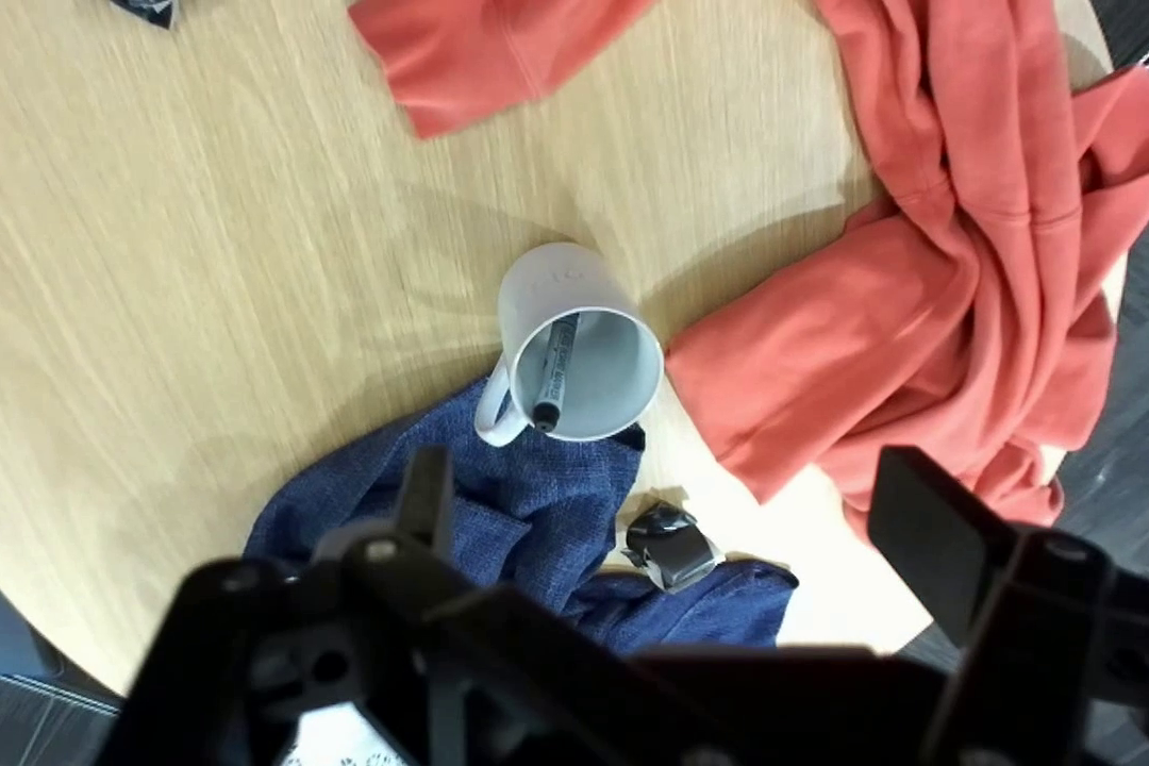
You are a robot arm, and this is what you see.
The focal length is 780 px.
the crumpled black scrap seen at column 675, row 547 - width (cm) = 5.9
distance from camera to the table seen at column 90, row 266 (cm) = 50.8
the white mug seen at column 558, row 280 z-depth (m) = 0.460
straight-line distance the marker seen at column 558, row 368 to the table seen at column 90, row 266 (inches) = 12.3
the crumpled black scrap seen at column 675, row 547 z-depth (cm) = 61.9
